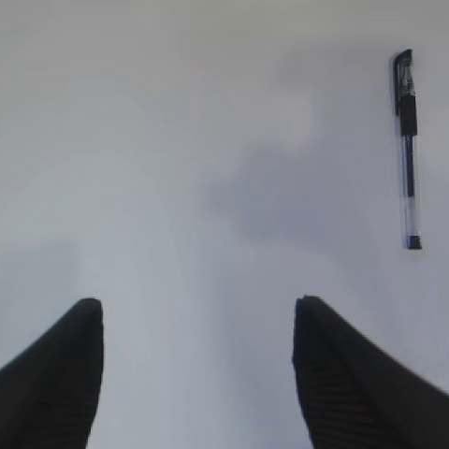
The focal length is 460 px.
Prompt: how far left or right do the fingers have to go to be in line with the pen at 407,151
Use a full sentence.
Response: The TCP must translate sideways to align with the pen at 407,151, by 15.2 cm right.

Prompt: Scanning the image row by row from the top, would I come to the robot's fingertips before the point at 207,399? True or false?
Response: True.

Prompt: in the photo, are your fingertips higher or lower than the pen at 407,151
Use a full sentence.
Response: The fingertips are lower in the photo.

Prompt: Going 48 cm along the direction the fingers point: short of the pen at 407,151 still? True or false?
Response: False.

